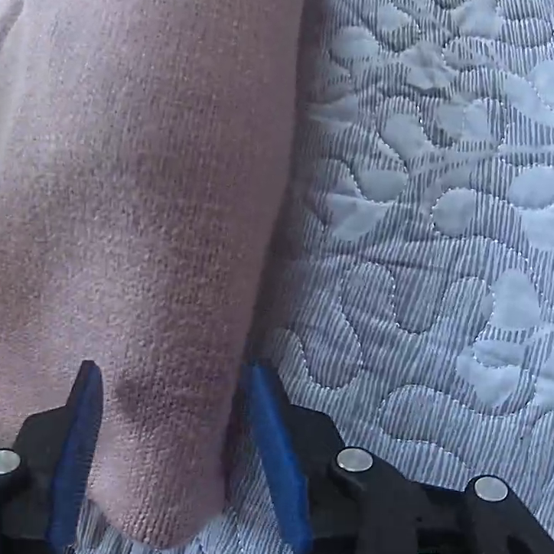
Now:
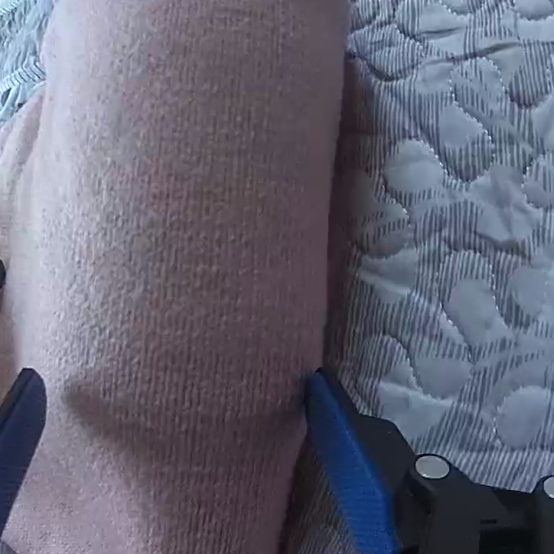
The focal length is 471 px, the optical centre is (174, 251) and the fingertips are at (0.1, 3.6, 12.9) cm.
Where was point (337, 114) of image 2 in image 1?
[301, 1]
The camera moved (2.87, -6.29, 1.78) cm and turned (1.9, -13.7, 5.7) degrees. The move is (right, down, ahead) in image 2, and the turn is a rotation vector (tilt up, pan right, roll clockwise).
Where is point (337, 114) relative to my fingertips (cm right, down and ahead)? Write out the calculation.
Same point in image 1: (301, 1)
Lens distortion: too large to triangulate
Estimated depth ~ 14.1 cm
Right of the camera ~ 5.3 cm
Down from the camera ~ -4.4 cm
Offset = (right, down, depth) - fingertips = (5.3, -4.4, 14.1) - (0.1, 3.6, 12.9) = (5.2, -8.0, 1.2) cm
Between the fingers? no
